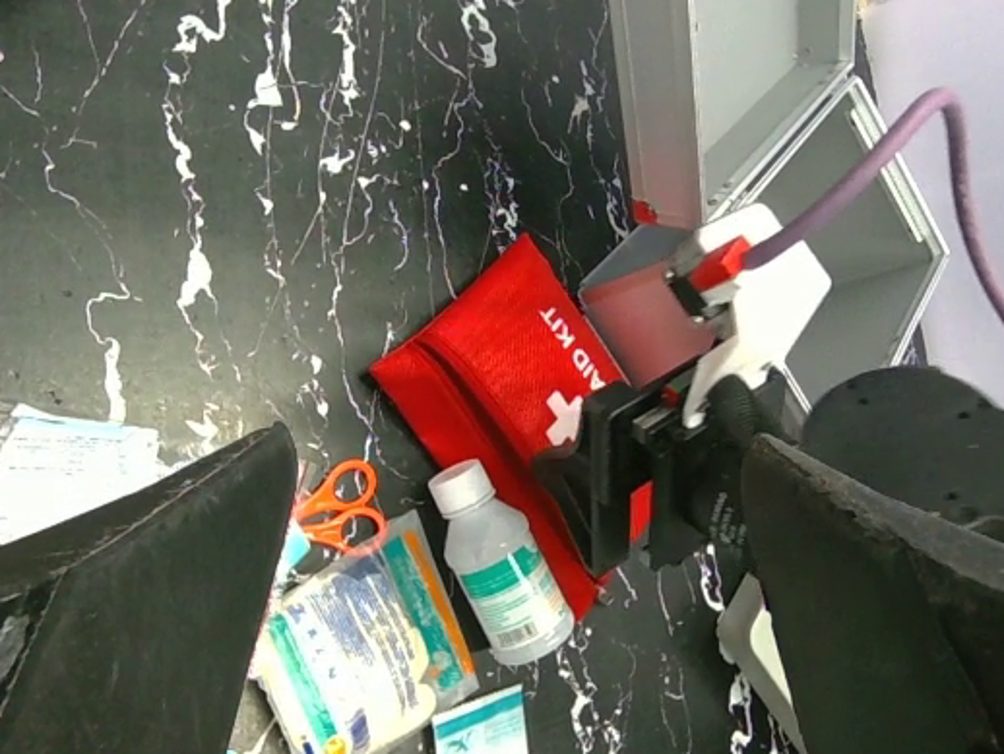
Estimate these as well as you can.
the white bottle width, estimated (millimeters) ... 40
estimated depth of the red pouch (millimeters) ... 399
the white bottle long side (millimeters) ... 102
